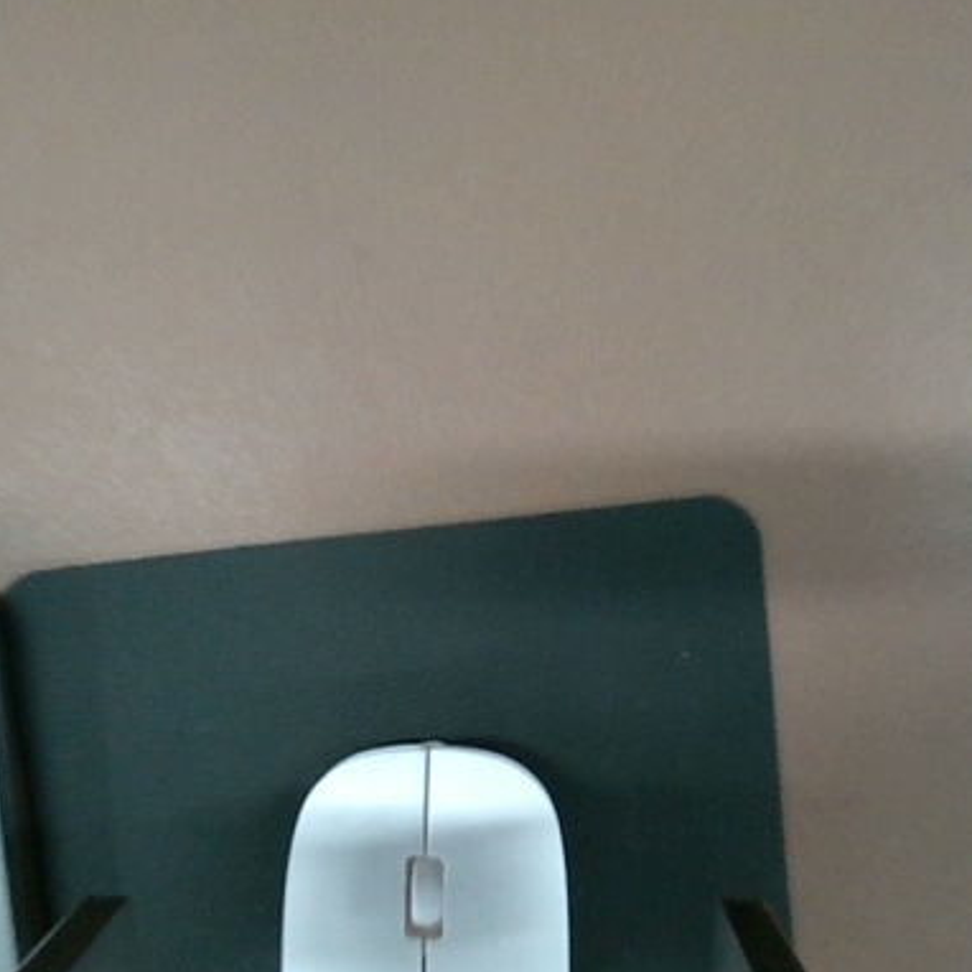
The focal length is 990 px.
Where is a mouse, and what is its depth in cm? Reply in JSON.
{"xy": [423, 912], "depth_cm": 19.6}
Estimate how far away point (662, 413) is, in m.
0.206
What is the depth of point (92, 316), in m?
0.205
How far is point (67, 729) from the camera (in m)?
0.213
